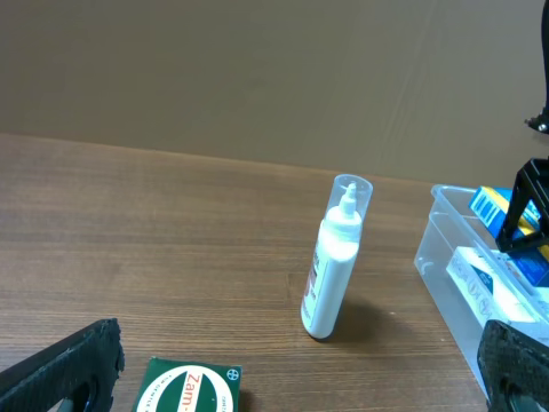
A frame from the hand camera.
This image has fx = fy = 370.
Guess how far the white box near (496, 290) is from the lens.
Its depth is about 11.2 inches.
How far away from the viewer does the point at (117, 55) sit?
The camera is 20.2 inches from the point at (117, 55).
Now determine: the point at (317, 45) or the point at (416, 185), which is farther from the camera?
The point at (416, 185) sits farther back.
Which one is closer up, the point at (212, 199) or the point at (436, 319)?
Pretty sure it's the point at (436, 319).
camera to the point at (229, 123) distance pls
About 22.6 inches.
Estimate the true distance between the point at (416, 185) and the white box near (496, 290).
About 14.6 inches apart.
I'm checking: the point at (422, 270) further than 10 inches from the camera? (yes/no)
yes
